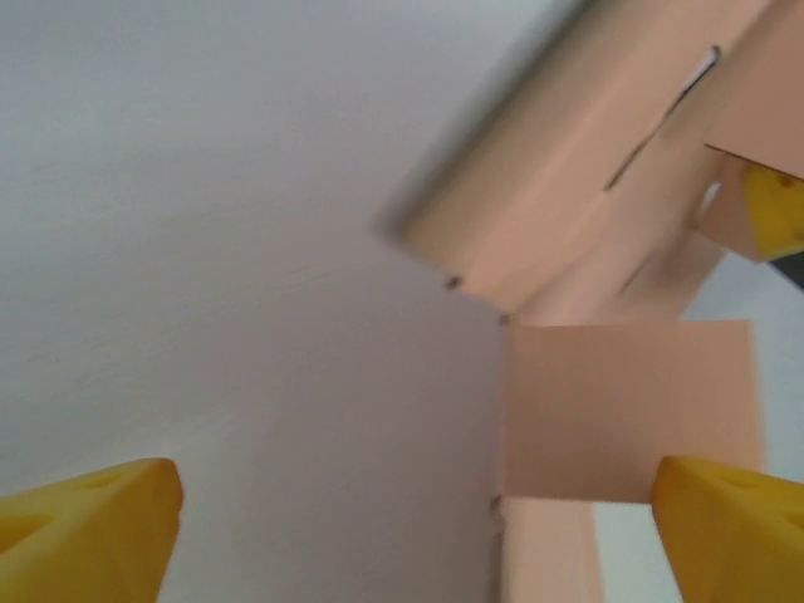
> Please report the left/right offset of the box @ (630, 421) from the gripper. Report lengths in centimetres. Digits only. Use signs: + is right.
4.4
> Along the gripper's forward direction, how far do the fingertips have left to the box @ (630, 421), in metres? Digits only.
0.010
